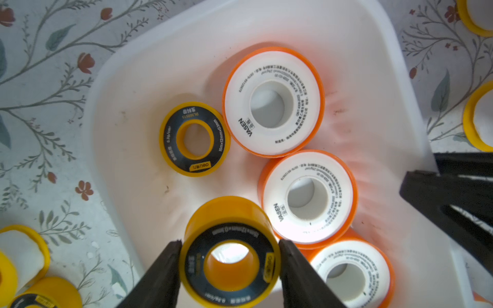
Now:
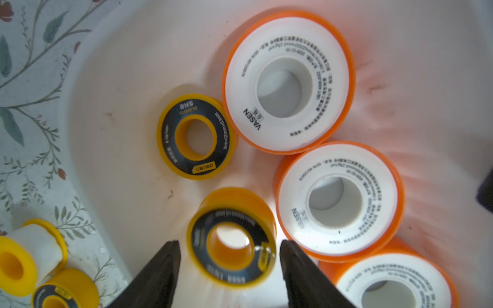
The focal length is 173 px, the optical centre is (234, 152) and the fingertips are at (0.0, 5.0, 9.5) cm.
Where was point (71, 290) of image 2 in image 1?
[54, 298]
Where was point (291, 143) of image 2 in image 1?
[275, 149]
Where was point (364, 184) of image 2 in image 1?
[330, 184]
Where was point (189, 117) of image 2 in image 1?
[190, 121]
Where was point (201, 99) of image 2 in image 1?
[203, 107]
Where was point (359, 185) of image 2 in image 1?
[326, 186]
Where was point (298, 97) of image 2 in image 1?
[281, 112]
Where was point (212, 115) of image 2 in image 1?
[211, 121]
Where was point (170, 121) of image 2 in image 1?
[173, 124]
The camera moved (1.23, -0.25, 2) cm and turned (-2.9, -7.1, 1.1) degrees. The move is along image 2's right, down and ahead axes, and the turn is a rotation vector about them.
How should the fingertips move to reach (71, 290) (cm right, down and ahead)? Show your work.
In image 1: (54, 298)
Lens distortion: small
Corrected for the turn = (54, 298) rotated by (2.9, 7.1, -1.1) degrees = (101, 272)
Shift in x = 101 - 71 = 30 px
Pixels from centre = 101 - 234 = -133 px
Depth = (focal length × move right - pixels from centre × move ahead) / shift = (173 × 1.23 - (-133) × 2) / 30 = (212.79 - (-266)) / 30 = 478.79 / 30 = 16.0 cm
Right of the camera ≈ -15.2 cm
Down from the camera ≈ 12.1 cm
Offset = (right, down, depth) - fingertips = (-15.2, 12.1, 16.0) - (0.0, 5.0, 9.5) = (-15.2, 7.1, 6.5) cm
Would the fingertips close on that exact spot? no
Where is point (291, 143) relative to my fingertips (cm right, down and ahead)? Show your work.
In image 1: (275, 149)
Lens distortion: small
Corrected for the turn = (275, 149) rotated by (2.9, 7.1, -1.1) degrees = (298, 139)
Shift in x = 298 - 291 = 7 px, too small to triangulate
Estimated depth ≈ 10.0 cm
Right of the camera = (x - centre x) × depth / focal length = (291 - 234) × 10.0 / 173 = 3.3 cm
Down from the camera = (y - centre y) × depth / focal length = (143 - 152) × 10.0 / 173 = -0.5 cm
Offset = (right, down, depth) - fingertips = (3.3, -0.5, 10.0) - (0.0, 5.0, 9.5) = (3.3, -5.5, 0.5) cm
Would the fingertips close on that exact spot? no
